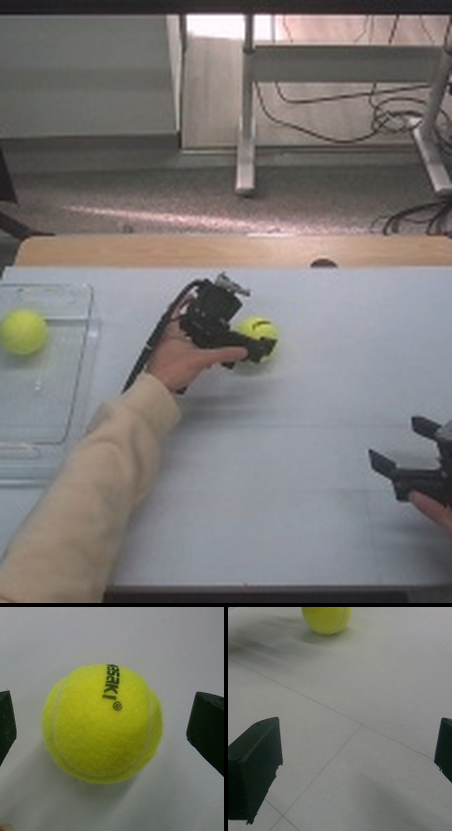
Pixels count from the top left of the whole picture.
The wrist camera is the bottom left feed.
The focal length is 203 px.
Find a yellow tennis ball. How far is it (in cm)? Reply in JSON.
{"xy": [103, 723], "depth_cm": 8.6}
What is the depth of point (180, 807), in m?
0.136
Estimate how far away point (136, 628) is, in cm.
19.8
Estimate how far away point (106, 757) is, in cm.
8.9
